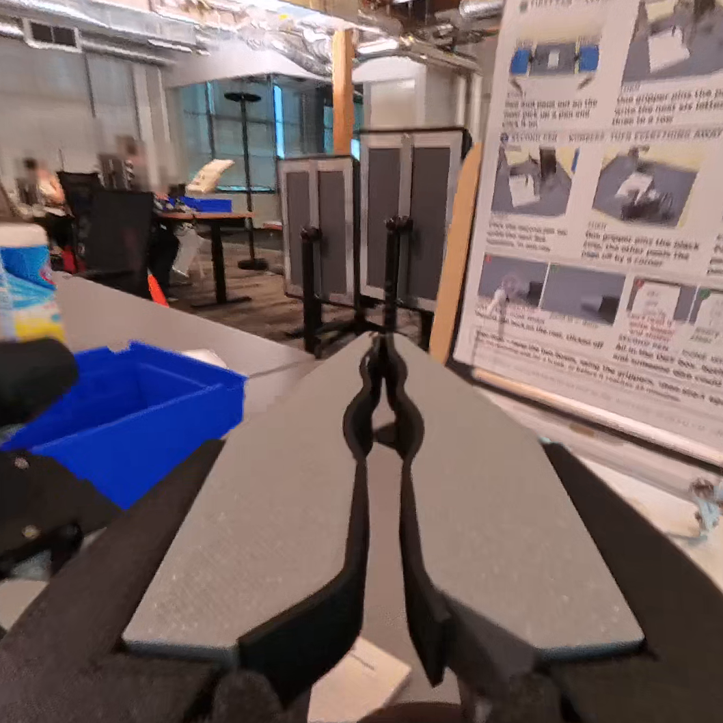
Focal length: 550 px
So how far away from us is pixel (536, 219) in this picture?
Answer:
43.9cm from the camera.
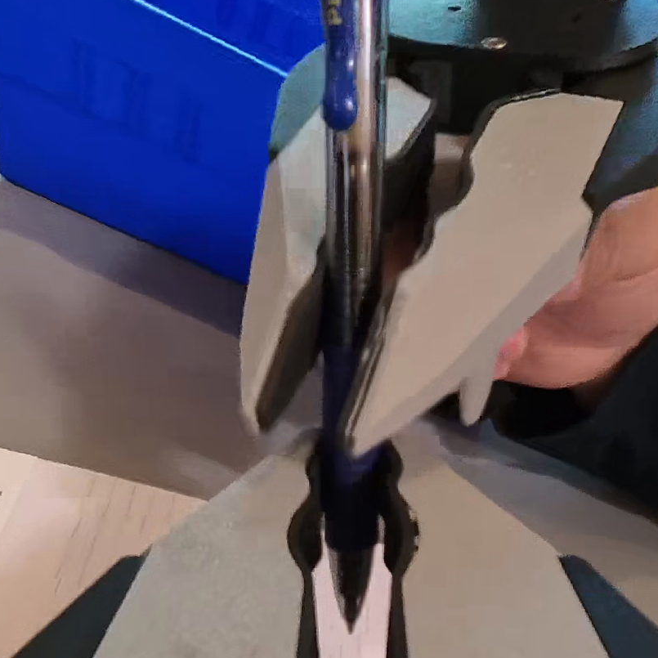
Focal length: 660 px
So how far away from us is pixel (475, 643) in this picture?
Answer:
7.4cm from the camera.
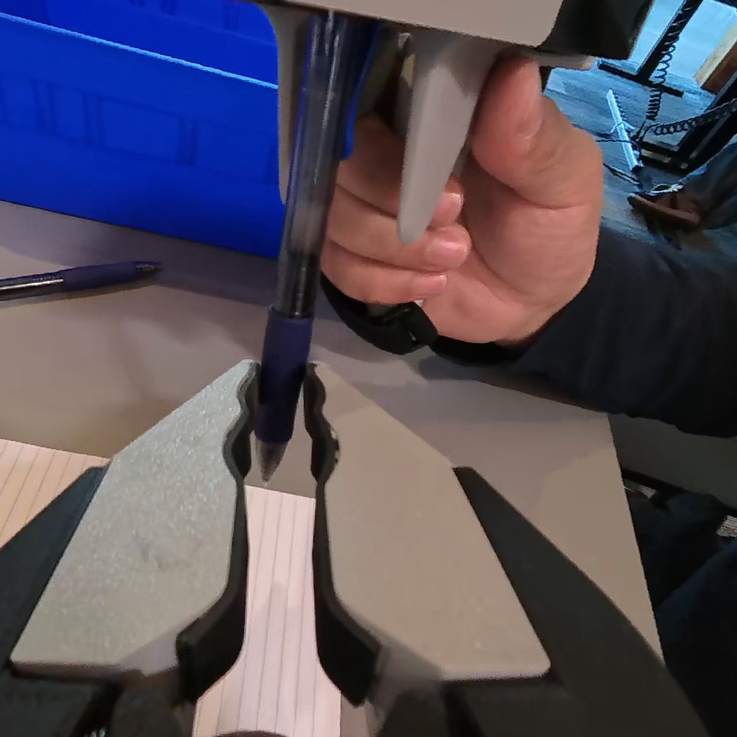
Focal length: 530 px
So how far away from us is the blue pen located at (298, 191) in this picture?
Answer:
11.3cm from the camera.
